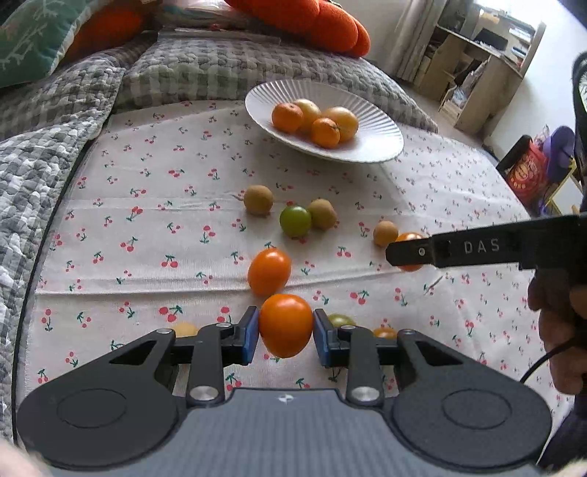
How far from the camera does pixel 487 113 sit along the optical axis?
1.469m

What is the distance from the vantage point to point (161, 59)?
1.011ft

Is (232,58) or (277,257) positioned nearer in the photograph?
(277,257)

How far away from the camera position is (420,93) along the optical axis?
1.900 metres

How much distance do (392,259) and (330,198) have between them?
117 mm

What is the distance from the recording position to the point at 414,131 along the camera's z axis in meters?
0.440

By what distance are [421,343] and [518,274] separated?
0.363m

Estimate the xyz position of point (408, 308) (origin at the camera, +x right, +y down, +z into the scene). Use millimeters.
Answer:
(110, 51, 225)

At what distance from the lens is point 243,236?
0.236 meters

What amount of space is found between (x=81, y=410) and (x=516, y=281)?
44.6 cm

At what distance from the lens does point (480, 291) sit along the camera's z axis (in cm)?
25.7

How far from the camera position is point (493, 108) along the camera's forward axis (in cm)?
142.4

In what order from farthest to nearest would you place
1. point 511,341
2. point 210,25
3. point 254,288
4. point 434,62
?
1. point 434,62
2. point 210,25
3. point 511,341
4. point 254,288

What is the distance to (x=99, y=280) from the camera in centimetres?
18.2

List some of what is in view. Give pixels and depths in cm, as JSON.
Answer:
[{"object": "plate", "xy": [381, 145], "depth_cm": 31.6}]

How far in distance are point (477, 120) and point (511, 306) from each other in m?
2.039

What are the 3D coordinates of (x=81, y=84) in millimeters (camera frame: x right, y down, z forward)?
(-286, -235, 249)

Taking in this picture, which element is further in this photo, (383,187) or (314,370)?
(383,187)
